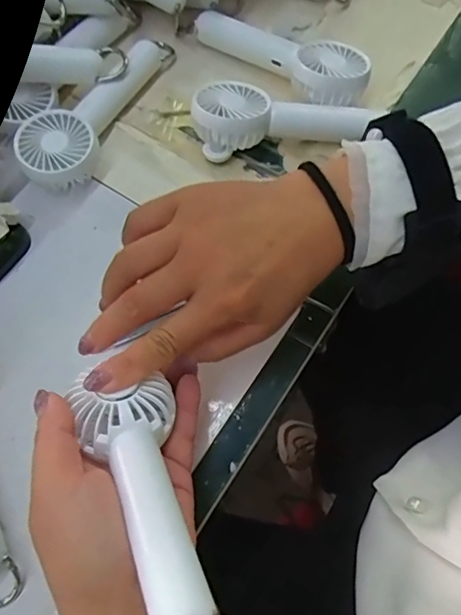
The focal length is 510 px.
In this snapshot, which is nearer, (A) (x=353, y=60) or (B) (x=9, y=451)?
(B) (x=9, y=451)

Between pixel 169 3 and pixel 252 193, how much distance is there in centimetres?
24.1

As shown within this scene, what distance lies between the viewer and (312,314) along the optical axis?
0.349 meters

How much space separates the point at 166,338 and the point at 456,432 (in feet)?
0.657

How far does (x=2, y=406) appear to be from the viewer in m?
0.337

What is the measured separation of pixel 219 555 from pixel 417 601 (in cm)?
29.9

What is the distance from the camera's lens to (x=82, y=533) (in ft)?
0.677

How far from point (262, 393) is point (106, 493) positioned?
0.133 meters

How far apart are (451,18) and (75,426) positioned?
1.449ft

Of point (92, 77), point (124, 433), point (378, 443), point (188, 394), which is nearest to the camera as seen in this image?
point (124, 433)

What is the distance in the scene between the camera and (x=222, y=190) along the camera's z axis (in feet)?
0.891

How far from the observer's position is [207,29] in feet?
1.354

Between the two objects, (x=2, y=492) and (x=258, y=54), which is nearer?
(x=2, y=492)

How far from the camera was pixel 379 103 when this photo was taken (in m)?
0.412

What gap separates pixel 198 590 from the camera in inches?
7.80

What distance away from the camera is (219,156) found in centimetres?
38.3

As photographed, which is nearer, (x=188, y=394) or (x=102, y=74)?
(x=188, y=394)

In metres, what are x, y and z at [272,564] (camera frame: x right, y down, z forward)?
(0.040, 0.246, 0.489)

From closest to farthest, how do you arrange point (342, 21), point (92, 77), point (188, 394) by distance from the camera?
point (188, 394), point (92, 77), point (342, 21)

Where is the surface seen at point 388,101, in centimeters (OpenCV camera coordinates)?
(12.7, -16.5, 41.4)

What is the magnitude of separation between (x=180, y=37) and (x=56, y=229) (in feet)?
0.648

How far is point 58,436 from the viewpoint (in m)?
0.240

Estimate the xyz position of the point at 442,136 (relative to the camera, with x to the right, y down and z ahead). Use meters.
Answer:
(0.110, -0.089, 0.268)
